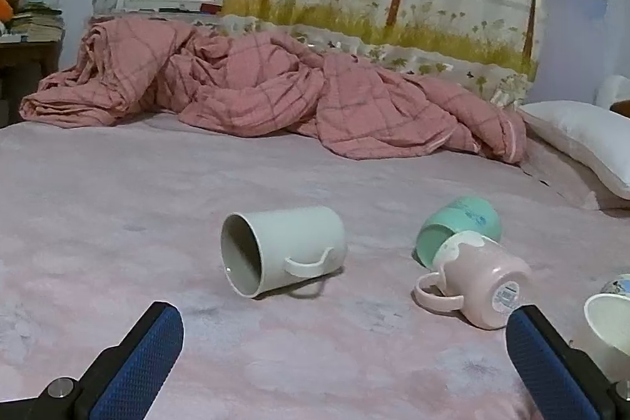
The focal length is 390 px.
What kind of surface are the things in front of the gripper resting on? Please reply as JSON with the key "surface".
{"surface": "bed"}
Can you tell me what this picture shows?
A gripper with two blue-padded fingers is held over a bed where several mugs and cups lie, with a rumpled pink blanket behind them.
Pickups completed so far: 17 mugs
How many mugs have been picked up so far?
So far, 17 mugs have been picked up.
Ranking the green cup at (460, 225) and the white pillow at (613, 146) by distance from the camera, which comes out farther?
the white pillow
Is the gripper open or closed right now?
It is open.
How long is the white mug at (281, 250) physically? (in centimeters)
~12.7 centimeters
Width across the white mug at (281, 250), please. (in centimeters)
~7.3 centimeters
